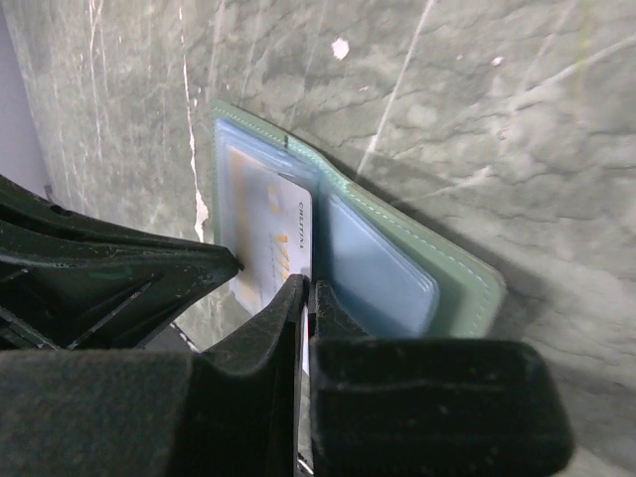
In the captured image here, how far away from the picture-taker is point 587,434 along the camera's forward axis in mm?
107

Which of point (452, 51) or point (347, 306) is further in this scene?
point (347, 306)

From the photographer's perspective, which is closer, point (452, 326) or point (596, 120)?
point (596, 120)

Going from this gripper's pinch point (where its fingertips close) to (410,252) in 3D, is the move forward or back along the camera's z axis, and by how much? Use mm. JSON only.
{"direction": "back", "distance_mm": 23}

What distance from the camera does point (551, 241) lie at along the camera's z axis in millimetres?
101

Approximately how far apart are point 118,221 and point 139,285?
0.823ft

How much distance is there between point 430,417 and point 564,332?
0.094 meters

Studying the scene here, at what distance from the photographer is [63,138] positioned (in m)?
0.467

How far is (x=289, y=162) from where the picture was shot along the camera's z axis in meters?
0.160

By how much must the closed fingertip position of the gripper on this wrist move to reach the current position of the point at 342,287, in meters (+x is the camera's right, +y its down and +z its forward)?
(0.010, 0.003, 0.001)

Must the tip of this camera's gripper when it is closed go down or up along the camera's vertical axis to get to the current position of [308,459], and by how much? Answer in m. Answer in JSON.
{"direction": "down", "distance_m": 0.025}

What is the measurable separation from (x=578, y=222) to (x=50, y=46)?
496mm

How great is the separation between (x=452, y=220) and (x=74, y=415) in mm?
109

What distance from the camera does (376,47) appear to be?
12.3cm

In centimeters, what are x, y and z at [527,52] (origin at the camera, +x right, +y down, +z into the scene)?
(4.9, -4.4, 9.4)

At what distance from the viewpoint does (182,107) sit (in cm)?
22.7

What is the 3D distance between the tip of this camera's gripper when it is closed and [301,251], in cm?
1.4

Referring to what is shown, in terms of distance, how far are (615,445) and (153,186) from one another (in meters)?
0.295

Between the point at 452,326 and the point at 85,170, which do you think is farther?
the point at 85,170

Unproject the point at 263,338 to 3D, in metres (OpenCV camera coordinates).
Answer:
(-0.014, 0.023, 0.088)

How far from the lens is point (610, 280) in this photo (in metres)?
0.093

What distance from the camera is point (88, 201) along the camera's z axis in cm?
46.0

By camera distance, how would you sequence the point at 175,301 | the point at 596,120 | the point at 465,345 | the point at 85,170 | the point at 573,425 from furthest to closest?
the point at 85,170
the point at 175,301
the point at 573,425
the point at 596,120
the point at 465,345

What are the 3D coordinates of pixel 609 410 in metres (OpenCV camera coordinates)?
(0.075, 0.046, 0.101)

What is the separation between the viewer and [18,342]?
0.490 ft

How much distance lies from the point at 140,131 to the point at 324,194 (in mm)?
200

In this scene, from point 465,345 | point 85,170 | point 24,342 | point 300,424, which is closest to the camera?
point 465,345
